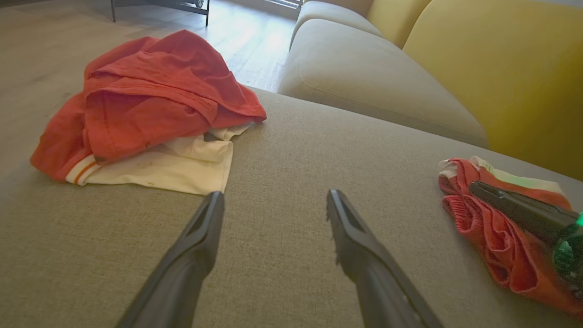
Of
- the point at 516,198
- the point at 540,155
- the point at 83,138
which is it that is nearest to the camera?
the point at 83,138

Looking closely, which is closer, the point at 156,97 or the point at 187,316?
the point at 187,316

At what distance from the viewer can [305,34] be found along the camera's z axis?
1.09 meters

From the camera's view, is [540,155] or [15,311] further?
[540,155]

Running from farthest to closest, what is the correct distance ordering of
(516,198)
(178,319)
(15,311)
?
(516,198) → (15,311) → (178,319)

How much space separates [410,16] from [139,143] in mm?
1710

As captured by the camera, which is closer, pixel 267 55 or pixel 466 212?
pixel 466 212

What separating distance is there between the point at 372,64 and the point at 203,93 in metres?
0.75

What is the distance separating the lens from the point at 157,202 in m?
0.21

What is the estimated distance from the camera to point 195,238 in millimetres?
80

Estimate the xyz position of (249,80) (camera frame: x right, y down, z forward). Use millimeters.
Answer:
(-230, -454, 1402)

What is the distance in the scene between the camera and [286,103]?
417 mm

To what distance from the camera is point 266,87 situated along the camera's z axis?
139.6cm

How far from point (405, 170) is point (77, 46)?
1567 millimetres

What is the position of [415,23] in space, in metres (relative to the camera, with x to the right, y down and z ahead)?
(0.694, -0.795, 1.485)

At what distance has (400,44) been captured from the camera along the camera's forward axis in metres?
1.54

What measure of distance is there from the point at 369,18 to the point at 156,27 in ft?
5.52

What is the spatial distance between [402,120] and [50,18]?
1939 millimetres

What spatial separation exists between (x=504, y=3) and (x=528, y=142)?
0.53m

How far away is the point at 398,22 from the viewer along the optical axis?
5.145 ft

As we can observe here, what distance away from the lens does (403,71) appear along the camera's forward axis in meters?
0.92

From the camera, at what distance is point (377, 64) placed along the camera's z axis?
89.3cm

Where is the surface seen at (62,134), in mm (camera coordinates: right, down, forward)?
(-201, -26, 211)
